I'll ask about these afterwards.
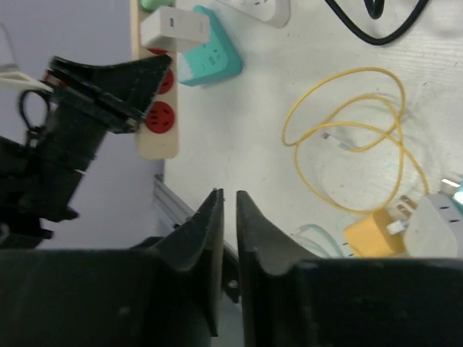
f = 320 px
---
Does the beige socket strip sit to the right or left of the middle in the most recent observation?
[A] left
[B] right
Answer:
[A] left
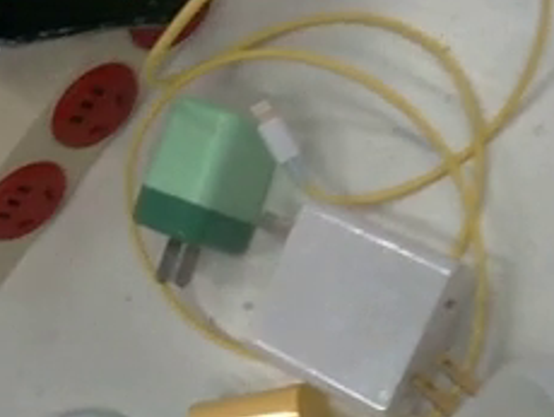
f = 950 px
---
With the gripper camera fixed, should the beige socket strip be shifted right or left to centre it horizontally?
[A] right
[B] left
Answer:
[A] right
